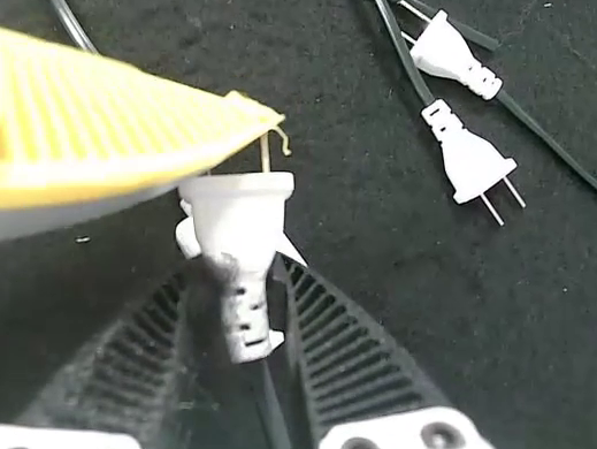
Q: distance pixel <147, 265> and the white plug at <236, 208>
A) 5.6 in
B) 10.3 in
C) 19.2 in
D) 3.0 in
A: D
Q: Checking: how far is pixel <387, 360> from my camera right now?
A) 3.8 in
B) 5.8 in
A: A
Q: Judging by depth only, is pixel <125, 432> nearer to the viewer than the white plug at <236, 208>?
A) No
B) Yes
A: B
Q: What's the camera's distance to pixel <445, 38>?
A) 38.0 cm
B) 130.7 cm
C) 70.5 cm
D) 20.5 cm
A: D
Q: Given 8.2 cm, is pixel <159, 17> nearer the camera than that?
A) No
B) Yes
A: A
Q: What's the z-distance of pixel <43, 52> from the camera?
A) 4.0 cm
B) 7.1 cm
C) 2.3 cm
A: B
